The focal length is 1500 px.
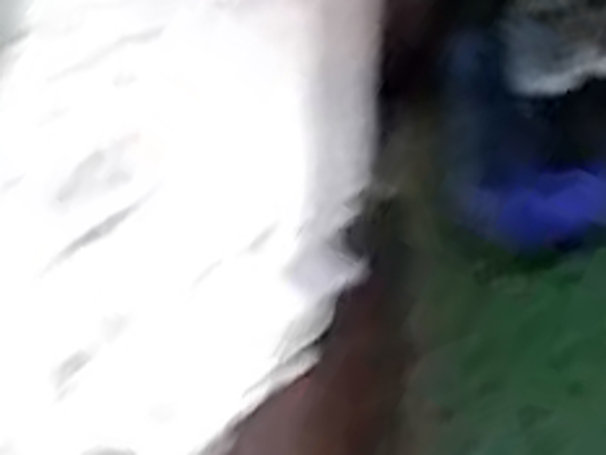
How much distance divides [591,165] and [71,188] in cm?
23.3

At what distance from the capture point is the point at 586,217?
26.21 inches

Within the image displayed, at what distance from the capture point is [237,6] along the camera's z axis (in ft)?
2.087

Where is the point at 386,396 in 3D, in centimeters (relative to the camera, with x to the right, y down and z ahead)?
(3.3, 6.7, 59.9)

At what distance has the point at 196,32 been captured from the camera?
2.067 ft

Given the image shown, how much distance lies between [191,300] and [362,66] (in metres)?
0.150

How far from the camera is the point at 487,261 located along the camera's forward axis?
66.9 centimetres

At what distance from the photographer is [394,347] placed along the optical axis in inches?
23.84

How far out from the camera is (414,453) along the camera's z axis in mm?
597

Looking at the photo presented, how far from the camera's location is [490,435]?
610 millimetres

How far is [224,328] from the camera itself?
1.755ft

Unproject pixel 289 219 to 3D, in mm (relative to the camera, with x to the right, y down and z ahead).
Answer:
(-5, -3, 566)

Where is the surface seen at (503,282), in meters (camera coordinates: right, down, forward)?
(0.089, 0.024, 0.662)

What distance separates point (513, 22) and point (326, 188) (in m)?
0.118

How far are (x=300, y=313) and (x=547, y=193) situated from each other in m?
0.175

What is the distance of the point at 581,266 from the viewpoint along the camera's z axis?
0.667 metres

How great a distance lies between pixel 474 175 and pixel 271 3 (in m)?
0.121
